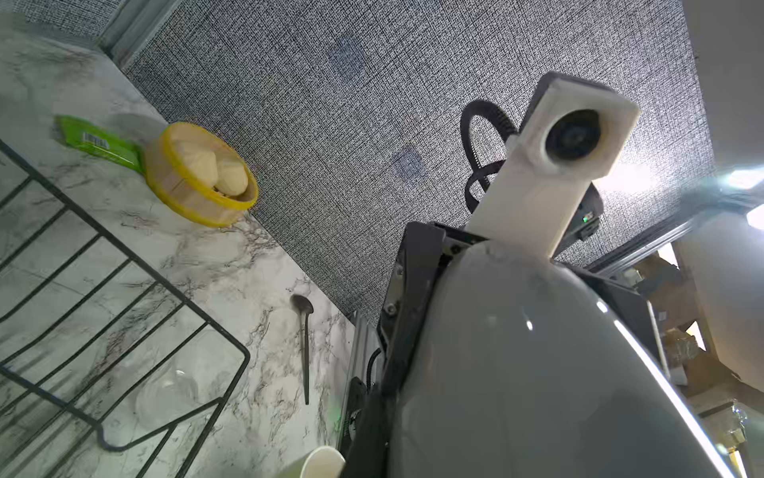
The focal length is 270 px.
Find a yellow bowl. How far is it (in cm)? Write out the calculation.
Location: (203, 204)
Edges: (169, 207), (229, 146)
Size in the image = √((229 - 169)² + (207 - 146)²) = 86 px
Physical size ≈ 14.4 cm
Distance from the camera = focal length × physical size / size in the image = 270 × 14.4 / 86 = 45.2 cm
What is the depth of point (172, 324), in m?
0.319
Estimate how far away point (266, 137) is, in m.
0.567
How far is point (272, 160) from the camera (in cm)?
58.4
